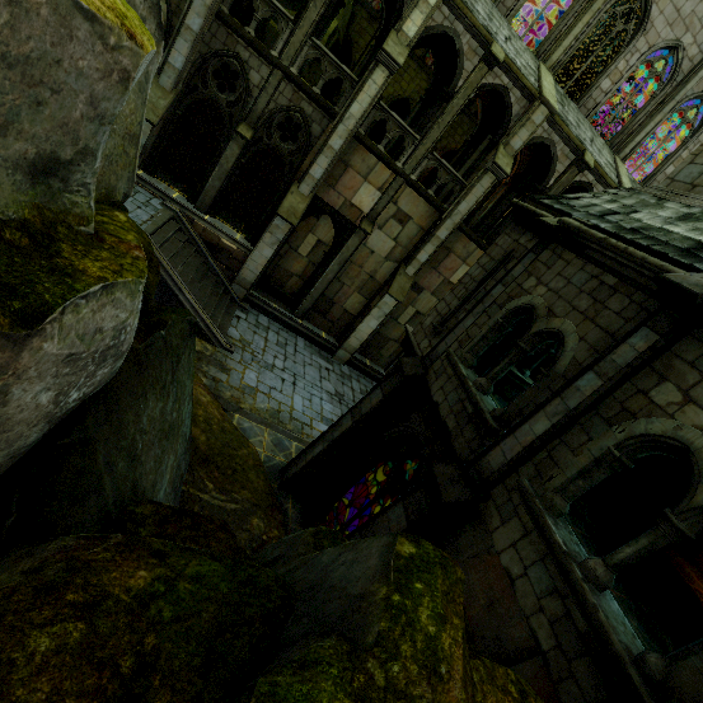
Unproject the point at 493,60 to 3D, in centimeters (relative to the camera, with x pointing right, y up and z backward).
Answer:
(532, 1087, -1549)

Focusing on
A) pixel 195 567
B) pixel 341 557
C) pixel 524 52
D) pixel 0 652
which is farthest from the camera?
pixel 524 52

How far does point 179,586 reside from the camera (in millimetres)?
3020

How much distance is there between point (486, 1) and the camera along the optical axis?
1669cm

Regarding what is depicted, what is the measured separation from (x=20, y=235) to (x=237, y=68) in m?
16.4

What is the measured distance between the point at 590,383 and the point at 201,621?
564cm

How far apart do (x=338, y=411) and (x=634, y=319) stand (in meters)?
12.6

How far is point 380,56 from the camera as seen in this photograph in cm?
1485

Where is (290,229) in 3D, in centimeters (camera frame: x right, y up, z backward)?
(-259, 513, -1729)

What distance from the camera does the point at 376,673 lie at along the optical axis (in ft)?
7.96

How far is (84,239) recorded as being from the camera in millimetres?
2840

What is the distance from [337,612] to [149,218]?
15.3m

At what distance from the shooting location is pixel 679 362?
17.0 feet

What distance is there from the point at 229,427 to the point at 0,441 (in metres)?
9.13

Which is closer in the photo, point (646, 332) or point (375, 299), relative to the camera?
point (646, 332)

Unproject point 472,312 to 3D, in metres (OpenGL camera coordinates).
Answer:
(2.82, 0.91, -9.54)

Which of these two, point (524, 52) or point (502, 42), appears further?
point (524, 52)

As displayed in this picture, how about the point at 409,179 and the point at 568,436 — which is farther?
the point at 409,179

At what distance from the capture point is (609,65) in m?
19.0

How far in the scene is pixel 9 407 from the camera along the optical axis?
8.18 feet

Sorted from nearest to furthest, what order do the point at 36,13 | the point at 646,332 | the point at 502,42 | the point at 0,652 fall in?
1. the point at 36,13
2. the point at 0,652
3. the point at 646,332
4. the point at 502,42

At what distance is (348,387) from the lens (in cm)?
1958

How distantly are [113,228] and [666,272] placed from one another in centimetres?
675
